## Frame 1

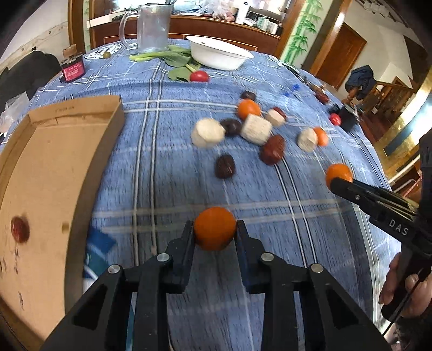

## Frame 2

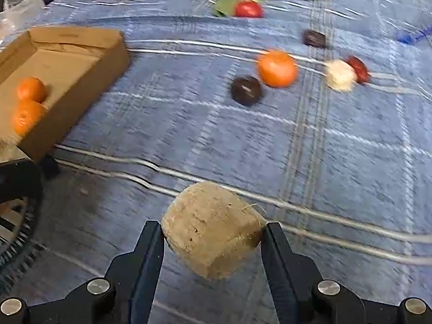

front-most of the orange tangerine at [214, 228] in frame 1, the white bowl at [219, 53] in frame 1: the orange tangerine
